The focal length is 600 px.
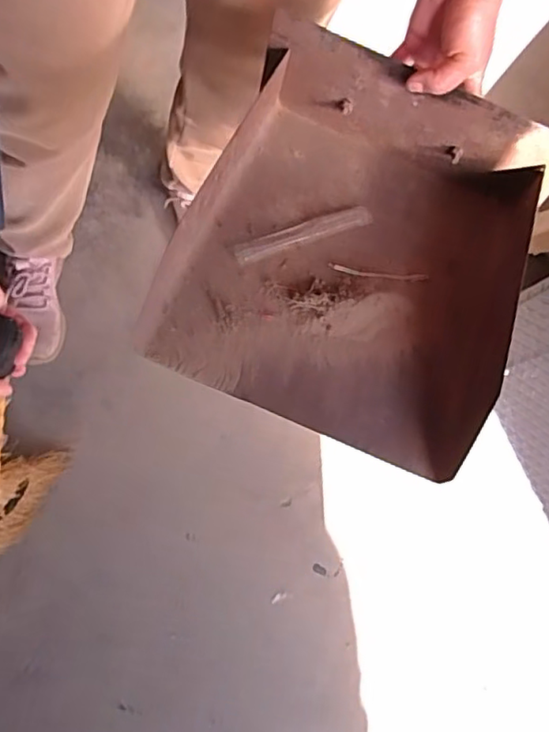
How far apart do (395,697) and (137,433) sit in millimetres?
848

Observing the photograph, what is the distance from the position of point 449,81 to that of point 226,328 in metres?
0.269

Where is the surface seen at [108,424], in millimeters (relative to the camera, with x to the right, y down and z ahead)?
(-294, 104, 1081)

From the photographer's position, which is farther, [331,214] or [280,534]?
[280,534]

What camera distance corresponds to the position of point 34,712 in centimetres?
95.0

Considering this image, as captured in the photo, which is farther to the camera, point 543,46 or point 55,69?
point 543,46

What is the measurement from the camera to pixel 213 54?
0.626 m

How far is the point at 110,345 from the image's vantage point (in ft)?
3.679

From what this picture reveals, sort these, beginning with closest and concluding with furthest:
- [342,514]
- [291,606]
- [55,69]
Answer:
[55,69]
[291,606]
[342,514]

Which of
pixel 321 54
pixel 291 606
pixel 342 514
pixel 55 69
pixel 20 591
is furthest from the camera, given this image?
pixel 342 514

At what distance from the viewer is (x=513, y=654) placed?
4.257ft

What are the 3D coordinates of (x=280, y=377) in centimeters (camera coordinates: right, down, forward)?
(0.4, 0.9, 46.6)

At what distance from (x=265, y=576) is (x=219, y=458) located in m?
0.221

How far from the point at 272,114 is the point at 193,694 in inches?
35.05

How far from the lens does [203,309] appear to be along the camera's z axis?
0.478 m

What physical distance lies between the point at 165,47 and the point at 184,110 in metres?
0.538

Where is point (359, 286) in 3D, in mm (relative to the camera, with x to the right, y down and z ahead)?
(72, -67, 506)

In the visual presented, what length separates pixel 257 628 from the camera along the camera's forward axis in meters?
1.038

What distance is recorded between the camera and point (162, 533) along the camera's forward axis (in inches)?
40.88

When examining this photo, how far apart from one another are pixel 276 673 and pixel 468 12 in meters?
0.985

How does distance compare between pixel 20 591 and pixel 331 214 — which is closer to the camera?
pixel 331 214

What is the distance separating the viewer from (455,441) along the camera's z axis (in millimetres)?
441

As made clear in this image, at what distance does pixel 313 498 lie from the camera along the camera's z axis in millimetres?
1099
